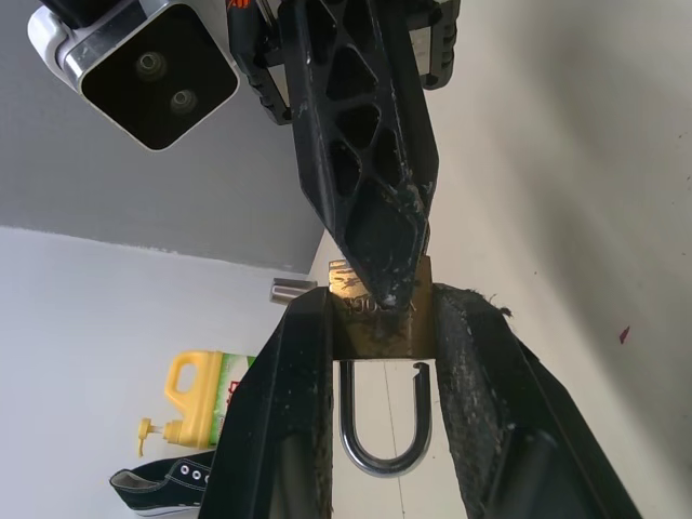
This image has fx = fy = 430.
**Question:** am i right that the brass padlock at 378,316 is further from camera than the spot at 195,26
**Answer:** No

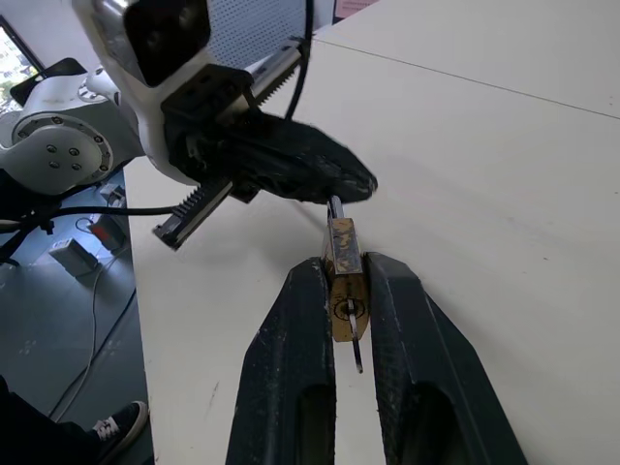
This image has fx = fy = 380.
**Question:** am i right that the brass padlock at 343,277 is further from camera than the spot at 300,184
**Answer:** No

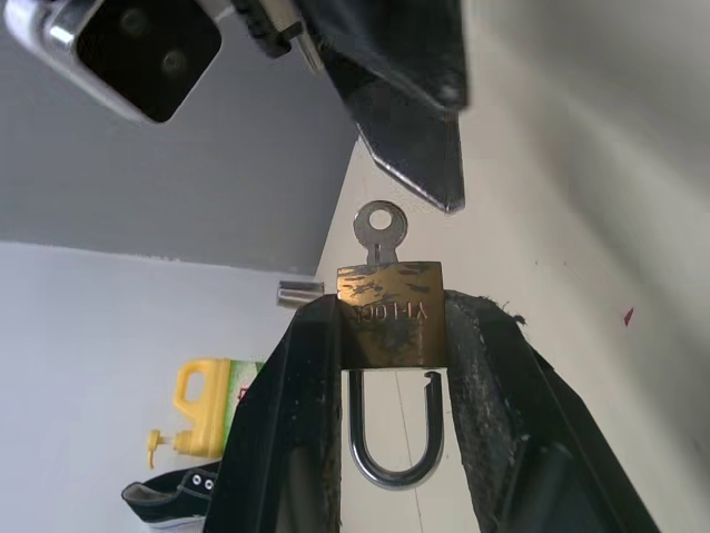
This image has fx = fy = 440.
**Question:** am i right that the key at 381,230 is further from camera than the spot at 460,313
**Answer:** Yes

